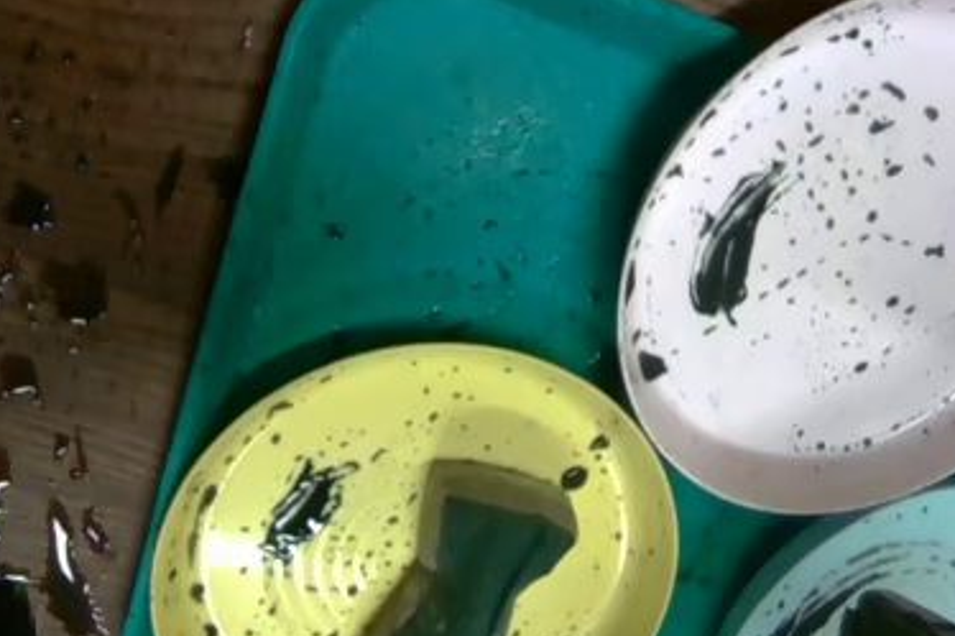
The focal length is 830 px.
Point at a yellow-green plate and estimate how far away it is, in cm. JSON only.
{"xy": [404, 407], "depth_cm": 28.7}
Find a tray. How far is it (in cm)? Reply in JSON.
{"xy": [491, 88], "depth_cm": 25.8}
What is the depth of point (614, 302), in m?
0.29
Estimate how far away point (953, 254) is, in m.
0.29
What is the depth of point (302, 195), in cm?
25.9
